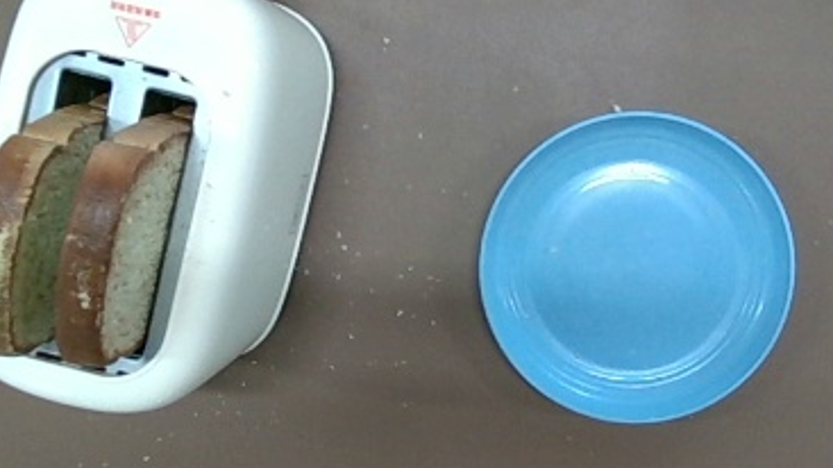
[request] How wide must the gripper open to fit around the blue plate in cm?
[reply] Around 19.8 cm.
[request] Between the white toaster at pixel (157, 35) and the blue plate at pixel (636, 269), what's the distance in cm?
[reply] Around 32.3 cm.
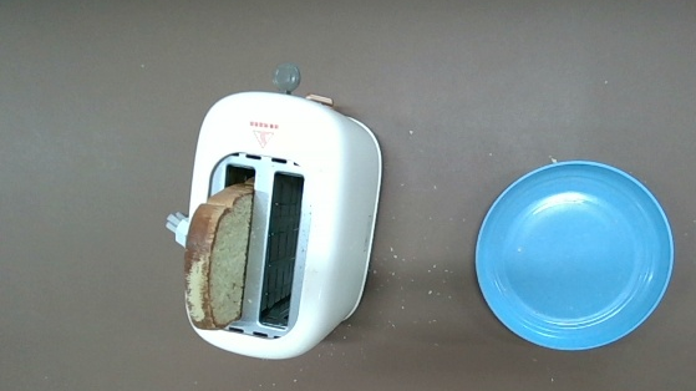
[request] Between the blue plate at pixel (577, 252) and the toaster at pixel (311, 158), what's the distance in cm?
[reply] Around 29.9 cm.
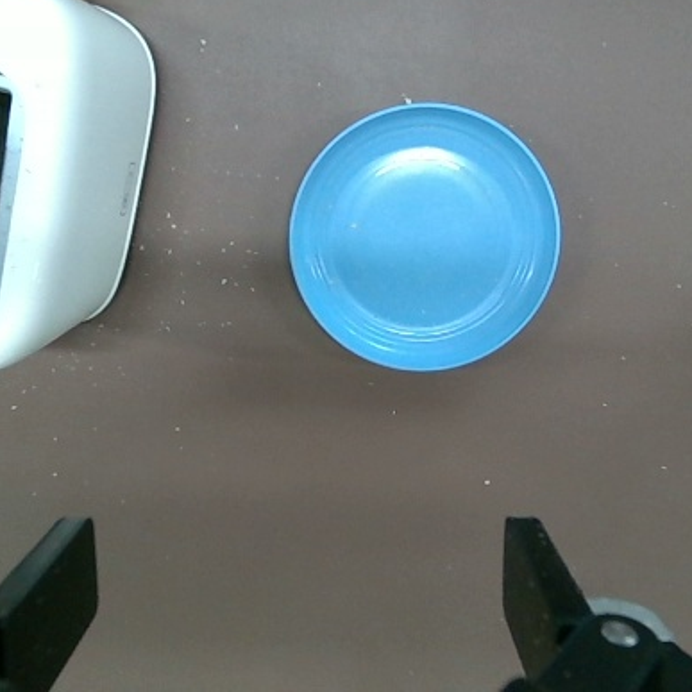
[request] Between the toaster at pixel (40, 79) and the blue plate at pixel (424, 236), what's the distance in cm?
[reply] Around 28.6 cm.
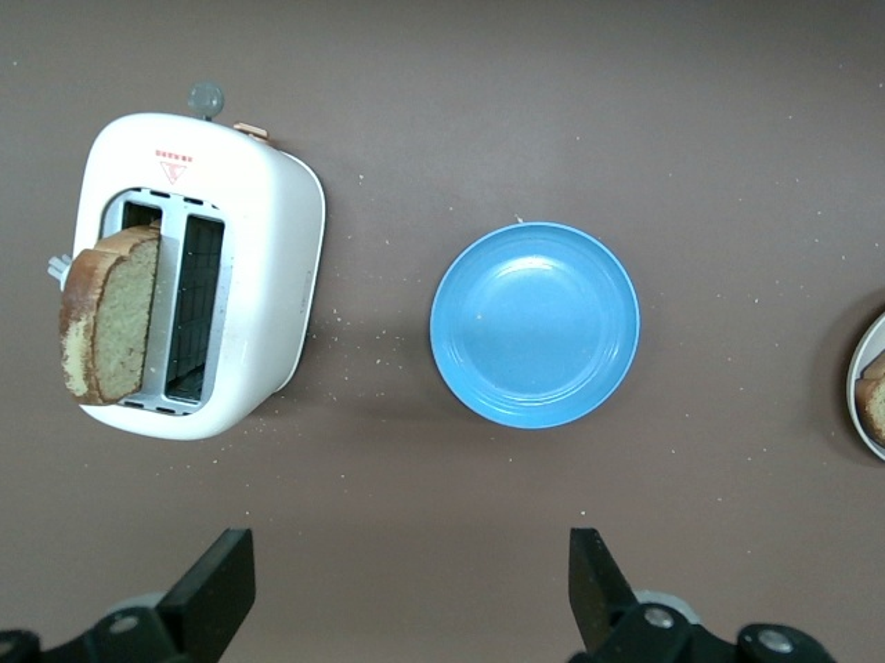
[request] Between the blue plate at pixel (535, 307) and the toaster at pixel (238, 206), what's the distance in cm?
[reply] Around 28.7 cm.
